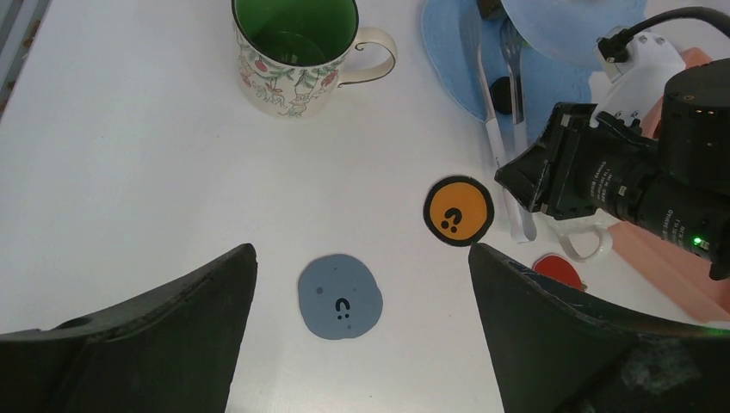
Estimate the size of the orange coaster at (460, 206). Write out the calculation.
Physical size ≈ 8.3 cm
Edge pixels: (429, 191), (487, 229)
Apparent size = √((487 − 429)² + (229 − 191)²) = 69 px
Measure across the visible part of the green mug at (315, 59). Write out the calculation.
Physical size ≈ 14.8 cm
Edge pixels: (238, 59), (396, 59)
Apparent size = 396 − 238 = 158 px
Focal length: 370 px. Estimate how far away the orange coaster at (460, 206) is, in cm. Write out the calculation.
Depth = focal length × physical size / apparent size = 370 × 8.3 / 69 = 44.5 cm
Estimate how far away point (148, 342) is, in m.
0.07
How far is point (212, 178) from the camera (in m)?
0.36
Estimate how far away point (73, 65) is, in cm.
34.2
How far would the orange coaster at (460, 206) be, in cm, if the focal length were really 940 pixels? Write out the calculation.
Depth = focal length × physical size / apparent size = 940 × 8.3 / 69 = 113.1 cm
